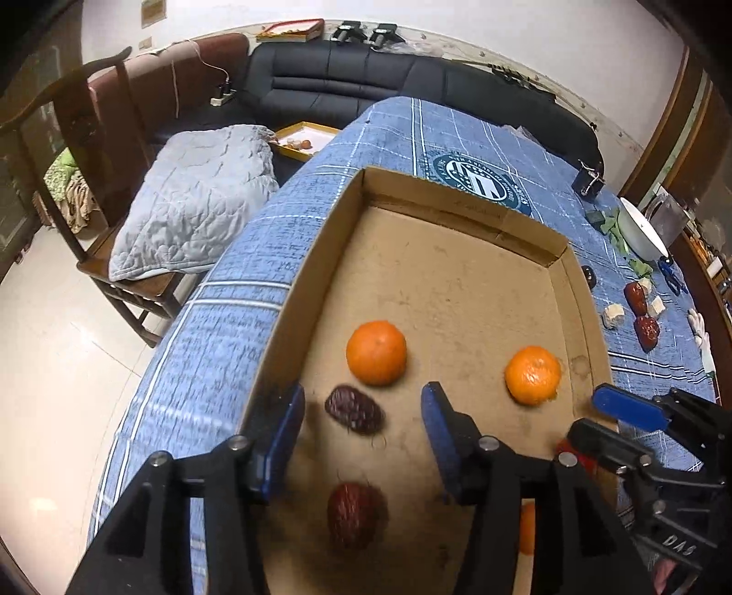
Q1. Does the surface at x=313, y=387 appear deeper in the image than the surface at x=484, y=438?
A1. yes

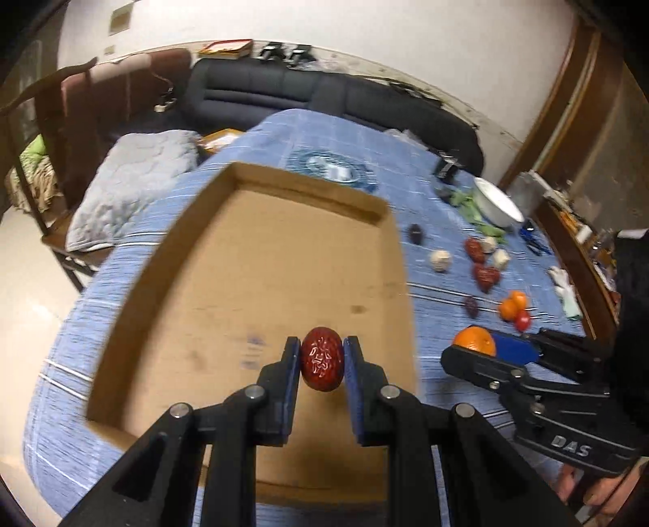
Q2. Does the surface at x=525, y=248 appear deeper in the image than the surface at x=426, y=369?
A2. yes

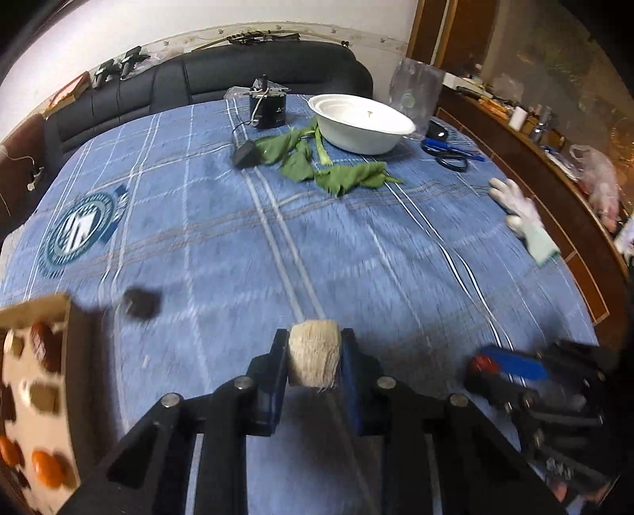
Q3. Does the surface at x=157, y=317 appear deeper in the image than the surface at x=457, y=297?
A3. no

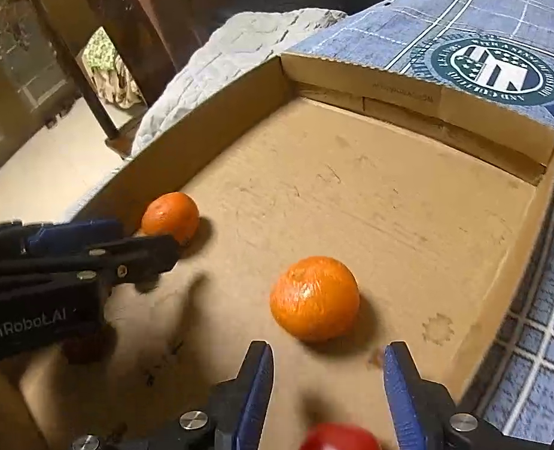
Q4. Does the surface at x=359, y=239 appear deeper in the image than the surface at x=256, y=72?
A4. no

